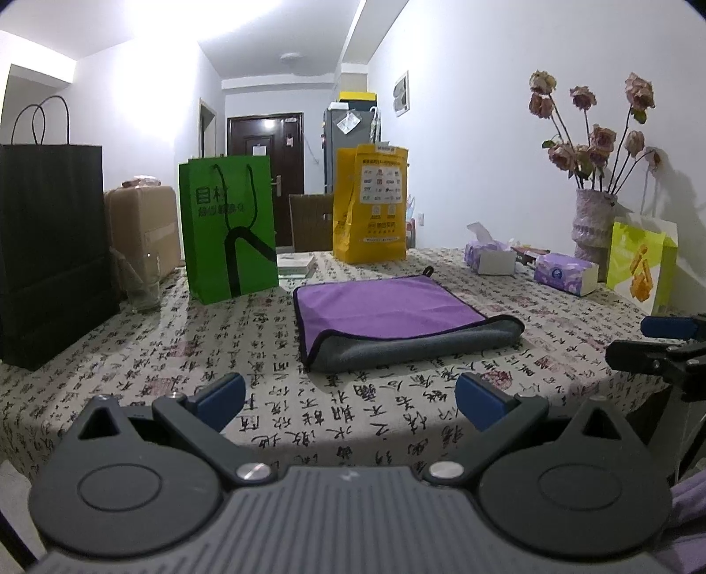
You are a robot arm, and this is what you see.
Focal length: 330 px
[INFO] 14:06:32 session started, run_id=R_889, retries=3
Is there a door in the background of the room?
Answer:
Yes, there is
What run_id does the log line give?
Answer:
R_889
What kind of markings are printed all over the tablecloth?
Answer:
Dark Chinese-style characters
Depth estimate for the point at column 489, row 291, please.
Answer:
The camera is separated from the point at column 489, row 291 by 63.4 centimetres.
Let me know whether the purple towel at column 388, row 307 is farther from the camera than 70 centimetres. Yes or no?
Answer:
no
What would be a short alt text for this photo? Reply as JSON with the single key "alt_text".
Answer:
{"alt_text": "A gripper facing a table with a purple cloth, shopping bags and a vase of flowers"}
